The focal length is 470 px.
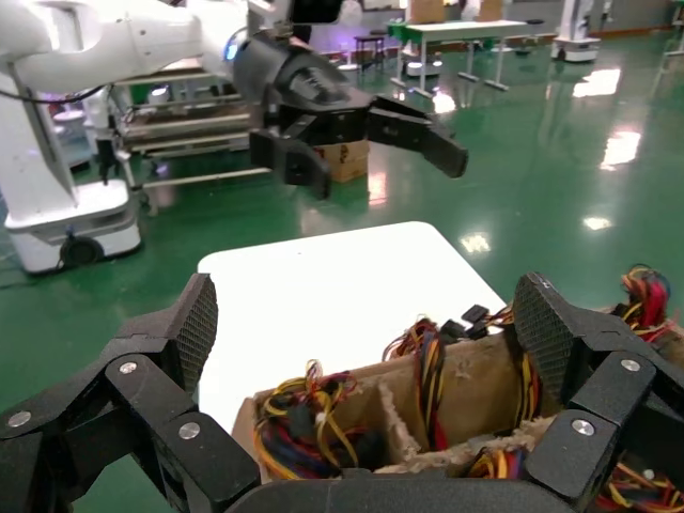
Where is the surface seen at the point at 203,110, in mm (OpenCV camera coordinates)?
(-914, -962, 3059)

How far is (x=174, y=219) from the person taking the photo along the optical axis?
2491mm

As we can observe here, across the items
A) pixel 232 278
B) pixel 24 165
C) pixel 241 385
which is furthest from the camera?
pixel 24 165

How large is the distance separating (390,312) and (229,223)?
172.3 centimetres

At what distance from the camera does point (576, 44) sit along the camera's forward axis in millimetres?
5139

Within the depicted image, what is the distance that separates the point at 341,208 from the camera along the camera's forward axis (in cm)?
254.1

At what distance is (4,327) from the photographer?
178.4 centimetres

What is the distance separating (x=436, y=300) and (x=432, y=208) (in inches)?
65.08

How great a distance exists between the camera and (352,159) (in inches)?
112.72

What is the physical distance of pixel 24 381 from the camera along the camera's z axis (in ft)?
5.120

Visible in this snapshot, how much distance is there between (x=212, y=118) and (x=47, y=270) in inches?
54.94

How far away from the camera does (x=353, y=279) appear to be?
979 millimetres

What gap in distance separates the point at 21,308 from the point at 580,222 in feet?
8.508

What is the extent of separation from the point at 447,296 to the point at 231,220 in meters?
1.760

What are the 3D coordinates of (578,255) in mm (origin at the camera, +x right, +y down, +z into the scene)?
(1070, -2, 2121)

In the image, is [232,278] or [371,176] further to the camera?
[371,176]

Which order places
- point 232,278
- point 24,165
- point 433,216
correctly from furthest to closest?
point 433,216 > point 24,165 > point 232,278

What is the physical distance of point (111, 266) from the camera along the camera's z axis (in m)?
2.126

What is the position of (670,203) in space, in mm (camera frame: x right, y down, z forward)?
(1760, -283, 2513)

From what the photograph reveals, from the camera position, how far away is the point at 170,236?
2.350 meters

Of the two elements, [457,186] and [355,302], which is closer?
[355,302]

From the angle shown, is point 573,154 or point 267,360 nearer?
point 267,360

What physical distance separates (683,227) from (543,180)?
73.5cm
